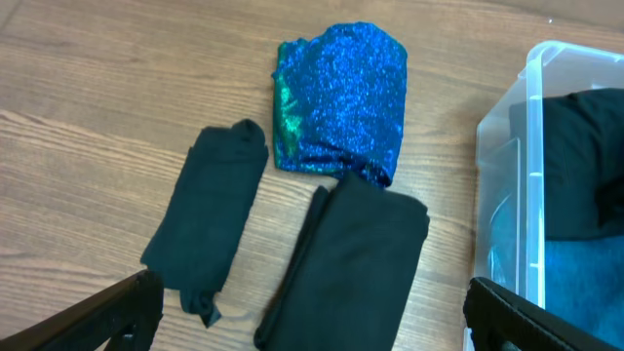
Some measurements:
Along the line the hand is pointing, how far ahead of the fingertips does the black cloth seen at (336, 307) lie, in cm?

15.5cm

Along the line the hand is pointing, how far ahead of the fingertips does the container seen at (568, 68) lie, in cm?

28.1cm

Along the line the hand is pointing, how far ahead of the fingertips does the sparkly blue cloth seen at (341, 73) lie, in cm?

31.9cm

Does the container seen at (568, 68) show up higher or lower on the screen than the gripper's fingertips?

Higher

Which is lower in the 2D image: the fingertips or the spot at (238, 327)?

The spot at (238, 327)

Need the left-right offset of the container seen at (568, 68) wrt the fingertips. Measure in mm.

273mm to the right

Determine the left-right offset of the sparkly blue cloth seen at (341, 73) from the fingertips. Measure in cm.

3.4cm to the right

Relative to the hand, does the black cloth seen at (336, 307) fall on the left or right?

Right

